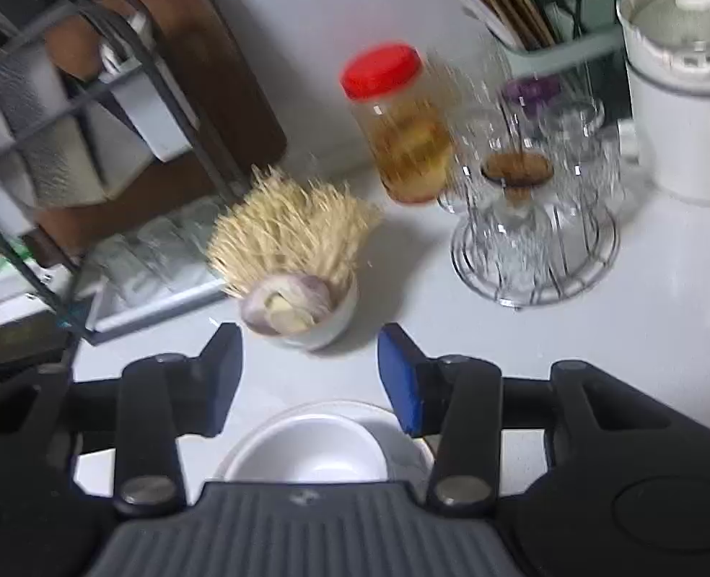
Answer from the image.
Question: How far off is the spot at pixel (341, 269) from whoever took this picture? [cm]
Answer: The spot at pixel (341, 269) lies at roughly 48.1 centimetres from the camera.

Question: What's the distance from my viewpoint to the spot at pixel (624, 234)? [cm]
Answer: The spot at pixel (624, 234) has a depth from the camera of 47.5 centimetres.

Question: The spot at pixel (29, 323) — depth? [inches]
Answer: The range from the camera to the spot at pixel (29, 323) is 29.9 inches.

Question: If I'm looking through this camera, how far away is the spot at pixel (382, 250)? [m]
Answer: The z-distance from the camera to the spot at pixel (382, 250) is 0.588 metres.

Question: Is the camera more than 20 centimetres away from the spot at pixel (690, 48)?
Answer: yep

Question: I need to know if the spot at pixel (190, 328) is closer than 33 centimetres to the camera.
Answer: nope

